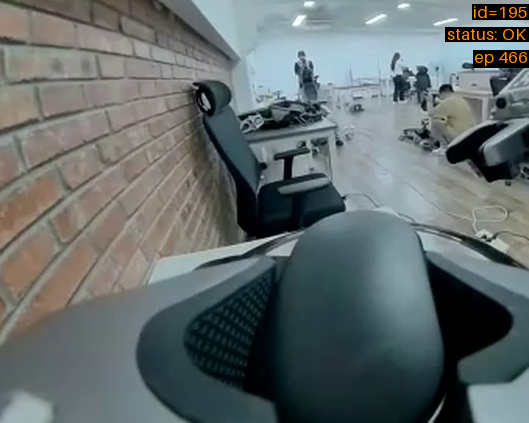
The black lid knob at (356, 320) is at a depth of 0.08 m.
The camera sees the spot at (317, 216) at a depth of 1.20 m.
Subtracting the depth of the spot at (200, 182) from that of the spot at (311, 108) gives 0.70 m.
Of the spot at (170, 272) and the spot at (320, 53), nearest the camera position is the spot at (170, 272).
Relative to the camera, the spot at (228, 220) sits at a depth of 1.46 m.
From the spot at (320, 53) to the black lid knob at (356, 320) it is 5.54 m.
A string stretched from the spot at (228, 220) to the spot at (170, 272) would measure 0.89 m.
